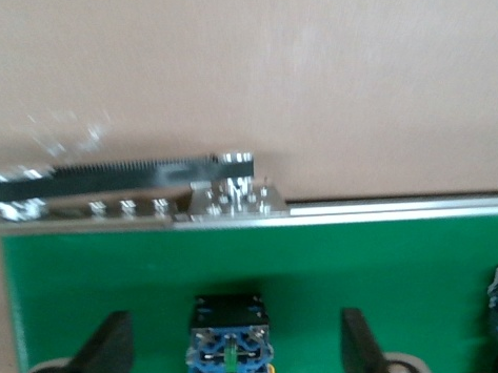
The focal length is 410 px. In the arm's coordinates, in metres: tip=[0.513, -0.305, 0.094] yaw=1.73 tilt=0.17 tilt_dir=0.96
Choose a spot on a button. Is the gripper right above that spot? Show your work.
Button: pixel (231, 350)
Spot straight below the gripper: (233, 284)
Error right in the image ≈ -0.003 m
Error up in the image ≈ -0.019 m
Image right, in the arm's axes = (cos(yaw), sin(yaw)) = (cos(1.73), sin(1.73)) = (-0.159, 0.987)
Image up, in the arm's axes = (-sin(yaw), cos(yaw)) = (-0.987, -0.159)
Move = error right * image right + error up * image up = -0.003 * (-0.159, 0.987) + (-0.019) * (-0.987, -0.159) = (0.019, 0.000) m
Target = tip + move = (0.513, -0.305) + (0.019, 0.000) = (0.532, -0.305) m
Length of the move = sqrt(0.019^2 + 0.000^2) = 0.019 m
Lined up (within 0.02 m)? 0.019 < 0.02, so yes
